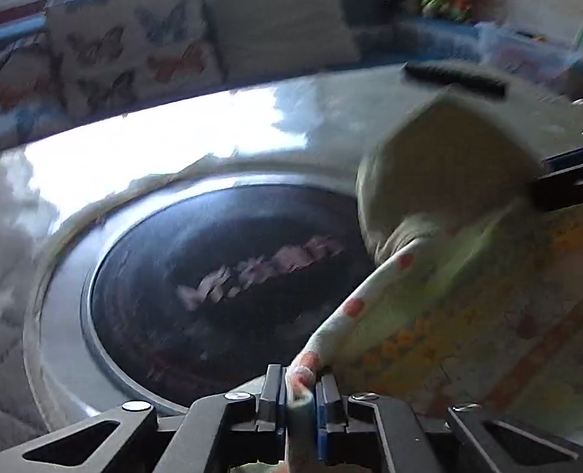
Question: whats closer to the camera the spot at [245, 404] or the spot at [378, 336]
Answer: the spot at [245, 404]

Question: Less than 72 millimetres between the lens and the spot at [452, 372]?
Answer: no

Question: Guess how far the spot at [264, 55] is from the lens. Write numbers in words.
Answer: one thousand seven hundred forty-three millimetres

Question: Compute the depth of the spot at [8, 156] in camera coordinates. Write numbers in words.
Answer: four hundred sixty-one millimetres

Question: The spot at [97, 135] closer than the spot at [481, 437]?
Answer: no

